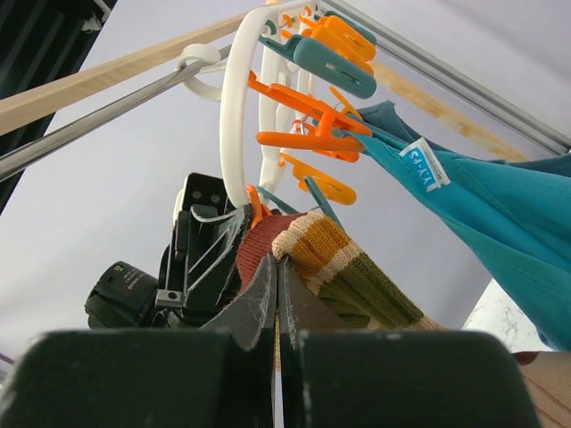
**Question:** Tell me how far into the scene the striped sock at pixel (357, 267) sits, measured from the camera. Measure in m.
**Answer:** Estimated at 0.127 metres.

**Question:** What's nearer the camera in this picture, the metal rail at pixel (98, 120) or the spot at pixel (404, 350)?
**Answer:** The spot at pixel (404, 350) is in front.

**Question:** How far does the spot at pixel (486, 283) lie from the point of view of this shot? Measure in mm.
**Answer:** Estimated at 686 millimetres.

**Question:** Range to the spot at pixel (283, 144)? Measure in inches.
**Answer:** It's 7.5 inches away.

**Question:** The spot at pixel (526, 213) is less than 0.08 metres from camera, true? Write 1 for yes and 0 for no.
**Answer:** 0

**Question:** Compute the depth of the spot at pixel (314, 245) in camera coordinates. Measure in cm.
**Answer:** Roughly 13.2 centimetres from the viewpoint.

